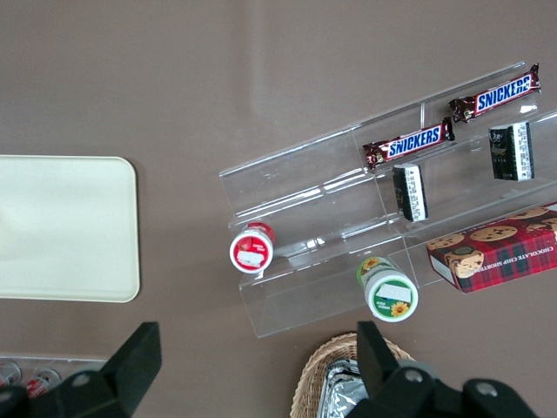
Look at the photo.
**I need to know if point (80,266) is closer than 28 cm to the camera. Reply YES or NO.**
NO

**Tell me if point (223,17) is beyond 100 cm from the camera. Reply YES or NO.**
NO

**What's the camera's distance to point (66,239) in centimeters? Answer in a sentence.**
As far as I can tell, point (66,239) is 60.5 cm from the camera.

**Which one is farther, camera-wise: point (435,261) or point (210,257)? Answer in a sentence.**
Between point (435,261) and point (210,257), the object deeper in the scene is point (210,257).

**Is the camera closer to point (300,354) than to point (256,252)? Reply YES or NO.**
NO

